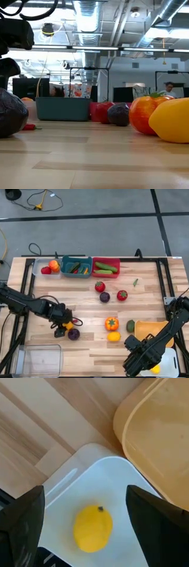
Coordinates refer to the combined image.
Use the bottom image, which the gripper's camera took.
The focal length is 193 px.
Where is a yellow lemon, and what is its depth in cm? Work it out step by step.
Location: (92, 527)
Opposite edges: (92, 505), (92, 552)
Span in pixels = 552 − 505 = 47 px
True span ≈ 6.0 cm
Distance = focal length × true span / span in pixels = 193 × 6.0 / 47 = 24.6 cm
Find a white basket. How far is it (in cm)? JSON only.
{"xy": [113, 472], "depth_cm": 25.6}
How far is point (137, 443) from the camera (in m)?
0.247
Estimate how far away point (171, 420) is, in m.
0.238
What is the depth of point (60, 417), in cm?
23.0
